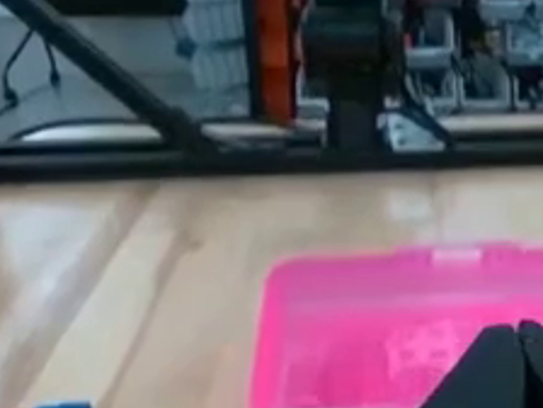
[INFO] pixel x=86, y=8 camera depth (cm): 414.9
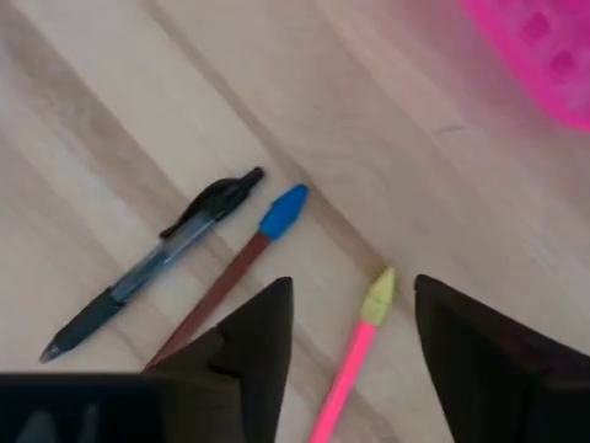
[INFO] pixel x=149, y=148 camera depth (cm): 16.9
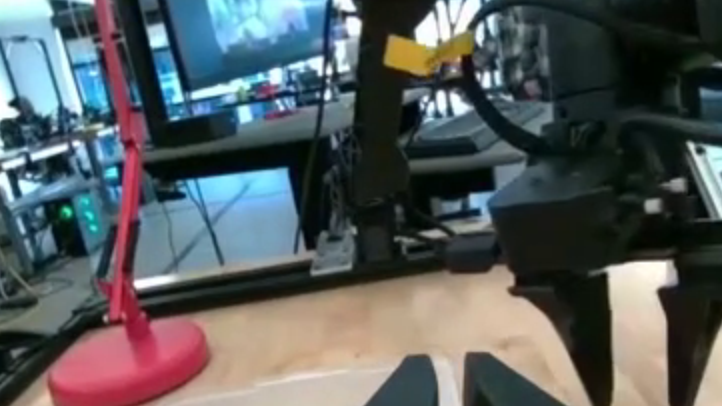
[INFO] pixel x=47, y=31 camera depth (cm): 538.1
